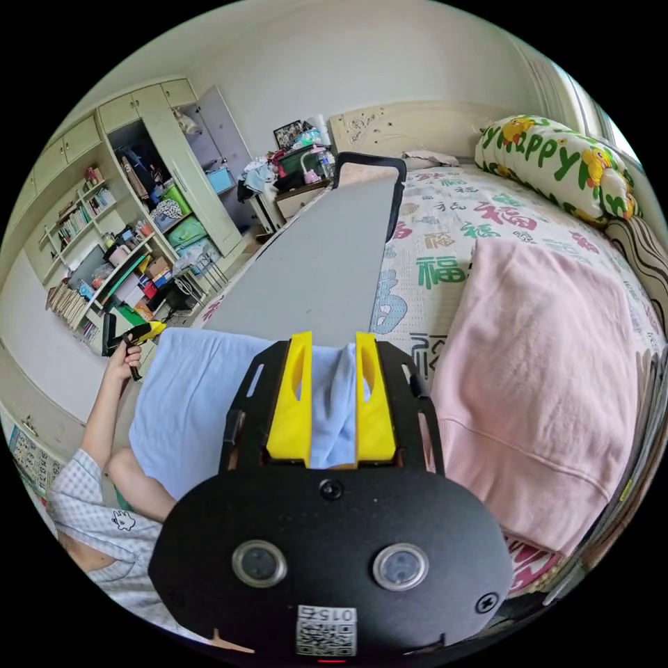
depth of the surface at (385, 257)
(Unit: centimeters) 38.8 cm
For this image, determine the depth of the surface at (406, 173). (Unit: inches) 36.4 in
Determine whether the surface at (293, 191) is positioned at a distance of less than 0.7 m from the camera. no
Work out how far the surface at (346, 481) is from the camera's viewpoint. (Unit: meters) 0.046 m
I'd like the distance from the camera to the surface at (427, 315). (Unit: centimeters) 26.7 cm
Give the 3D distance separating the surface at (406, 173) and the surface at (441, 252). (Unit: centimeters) 106.9 cm
